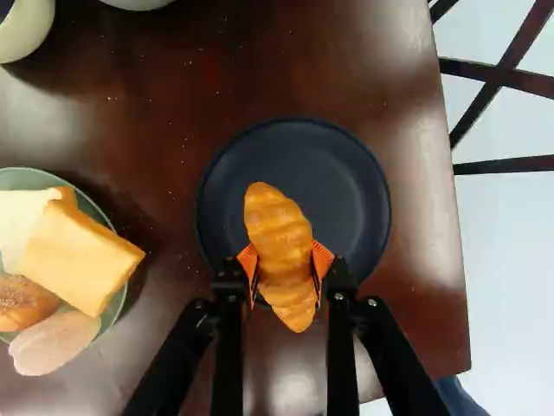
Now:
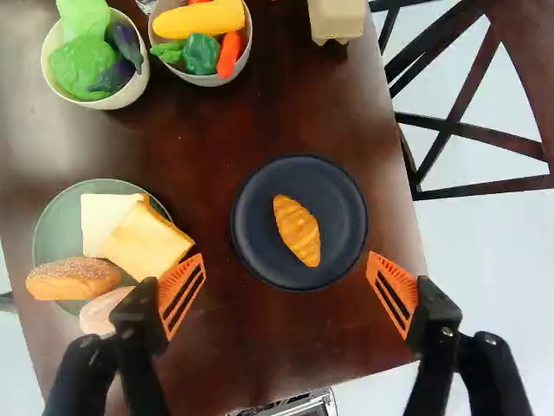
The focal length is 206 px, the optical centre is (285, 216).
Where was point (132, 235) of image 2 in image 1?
[53, 248]
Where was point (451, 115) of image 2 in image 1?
[505, 59]
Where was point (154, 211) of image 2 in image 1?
[80, 214]
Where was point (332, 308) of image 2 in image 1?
hidden
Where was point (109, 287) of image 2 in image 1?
[41, 315]
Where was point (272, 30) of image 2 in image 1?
out of view
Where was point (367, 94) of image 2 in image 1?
[396, 16]
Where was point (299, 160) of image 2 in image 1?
[291, 127]
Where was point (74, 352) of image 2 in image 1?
on the gripper
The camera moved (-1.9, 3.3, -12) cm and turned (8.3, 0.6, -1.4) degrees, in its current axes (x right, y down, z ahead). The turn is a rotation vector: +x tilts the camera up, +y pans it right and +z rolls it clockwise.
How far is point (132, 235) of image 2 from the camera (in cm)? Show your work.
Same point in image 1: (53, 248)
Lens distortion: too large to triangulate
Estimated depth ≈ 34.2 cm
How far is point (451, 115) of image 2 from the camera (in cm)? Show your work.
Same point in image 1: (505, 59)
Lens distortion: too large to triangulate
Estimated depth ≈ 50.6 cm
